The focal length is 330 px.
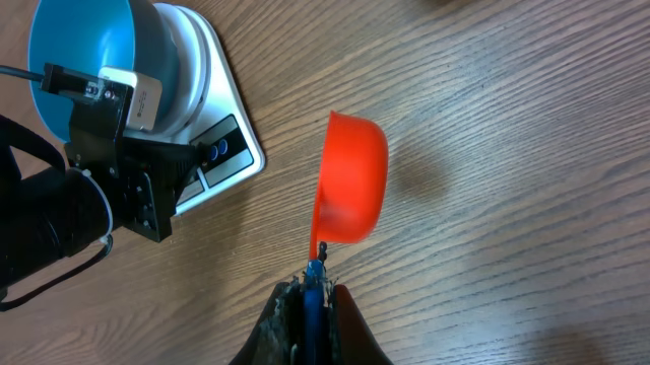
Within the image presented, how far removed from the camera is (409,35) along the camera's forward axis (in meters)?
0.275

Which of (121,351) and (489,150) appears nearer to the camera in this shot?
(489,150)

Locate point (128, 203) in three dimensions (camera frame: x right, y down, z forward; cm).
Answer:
(-15.3, 1.8, 25.8)

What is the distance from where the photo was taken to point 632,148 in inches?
8.52

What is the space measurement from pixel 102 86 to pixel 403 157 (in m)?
0.235

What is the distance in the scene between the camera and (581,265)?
23.0 centimetres

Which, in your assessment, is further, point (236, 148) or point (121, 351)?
point (121, 351)

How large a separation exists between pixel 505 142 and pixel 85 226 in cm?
31.1

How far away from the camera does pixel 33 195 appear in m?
0.210

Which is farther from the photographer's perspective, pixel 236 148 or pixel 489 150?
pixel 236 148

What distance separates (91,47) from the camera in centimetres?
36.6

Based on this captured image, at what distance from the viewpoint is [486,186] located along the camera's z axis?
0.254 metres

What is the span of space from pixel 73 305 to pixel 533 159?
0.626 m

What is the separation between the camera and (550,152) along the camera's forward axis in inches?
9.27

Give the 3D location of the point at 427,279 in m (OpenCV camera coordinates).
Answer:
(0.088, 0.082, 0.275)

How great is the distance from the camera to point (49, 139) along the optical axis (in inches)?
20.23

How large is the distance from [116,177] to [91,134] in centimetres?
3.5

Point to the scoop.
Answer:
[350,193]
